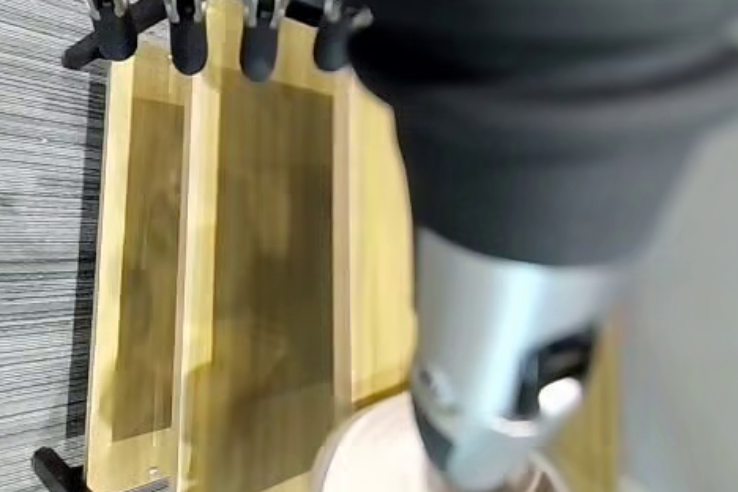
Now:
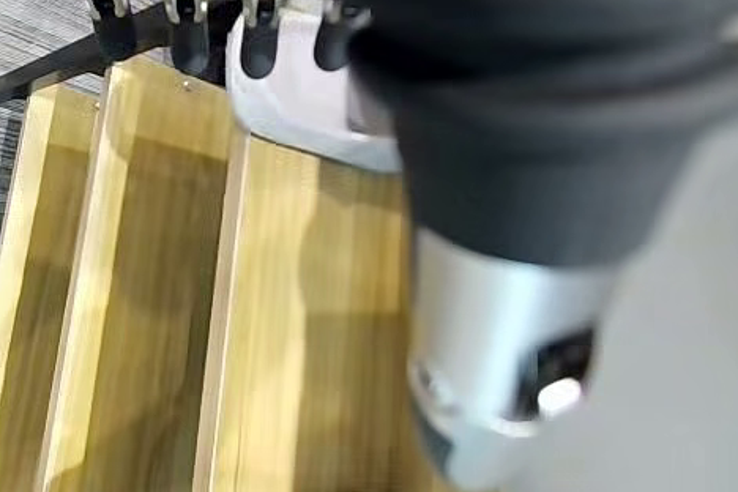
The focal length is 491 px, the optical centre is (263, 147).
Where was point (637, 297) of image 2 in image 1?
[729, 157]
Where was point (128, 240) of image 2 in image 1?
[225, 165]
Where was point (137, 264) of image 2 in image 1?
[235, 186]
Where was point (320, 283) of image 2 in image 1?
hidden
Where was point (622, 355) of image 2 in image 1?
[717, 213]
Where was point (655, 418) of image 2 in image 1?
out of view
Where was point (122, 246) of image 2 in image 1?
[220, 171]
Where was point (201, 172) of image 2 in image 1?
[280, 103]
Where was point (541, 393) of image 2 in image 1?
on the gripper
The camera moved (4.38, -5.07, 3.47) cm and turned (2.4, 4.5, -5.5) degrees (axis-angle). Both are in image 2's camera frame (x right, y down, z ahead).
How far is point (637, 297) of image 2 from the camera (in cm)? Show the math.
Same point in image 1: (729, 157)
Lens distortion: small
Without the rotation = (729, 157) rotated by (-2.4, -4.5, 5.5) degrees = (658, 216)
Shift in y = 216 - 297 = -81 px
Pixels from centre = 216 - 147 = 69 px
Depth = (focal length * move down - pixels from centre * move ahead) / shift = (491 * (-5.07) - 69 * 3.47) / (-81) = (-2489.37 - 239.43) / (-81) = -2728.8 / (-81) = 33.7 cm
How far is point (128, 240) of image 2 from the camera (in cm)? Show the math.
Same point in image 1: (225, 165)
Lens distortion: small
Without the rotation = (225, 165) rotated by (-2.4, -4.5, 5.5) degrees = (183, 180)
Shift in y = 180 - 240 = -60 px
Pixels from centre = 180 - 147 = 33 px
Depth = (focal length * move down - pixels from centre * move ahead) / shift = (491 * (-5.07) - 33 * 3.47) / (-60) = (-2489.37 - 114.51) / (-60) = -2603.88 / (-60) = 43.4 cm
